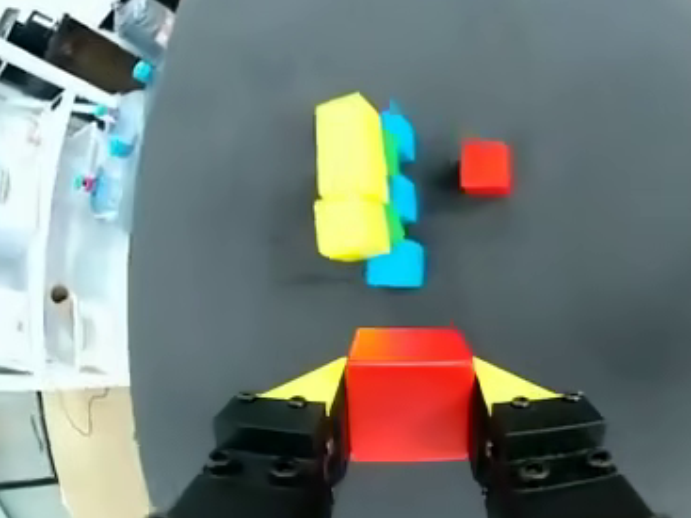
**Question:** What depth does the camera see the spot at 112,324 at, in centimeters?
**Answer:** Approx. 144.6 cm

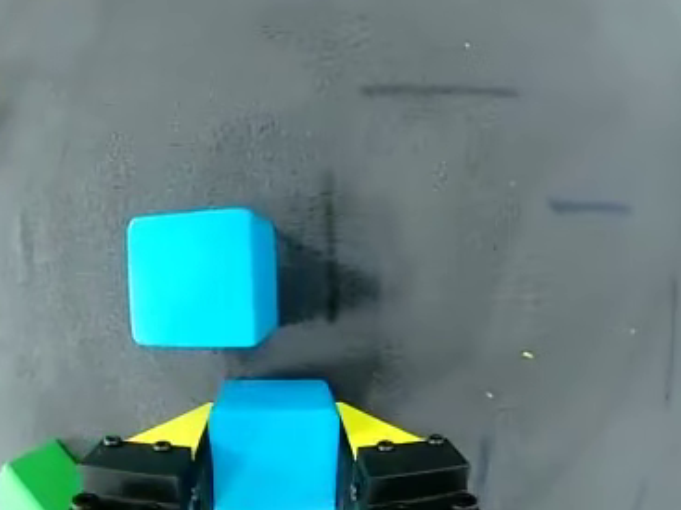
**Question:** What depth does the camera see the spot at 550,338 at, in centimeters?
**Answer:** Approx. 10.7 cm

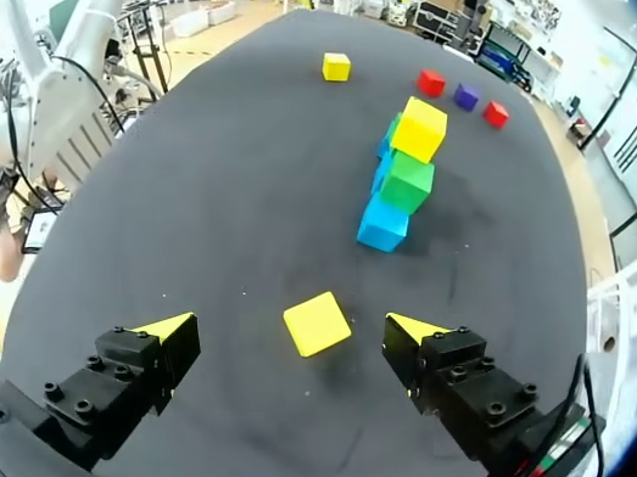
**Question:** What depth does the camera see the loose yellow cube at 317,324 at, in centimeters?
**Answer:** Approx. 14.1 cm

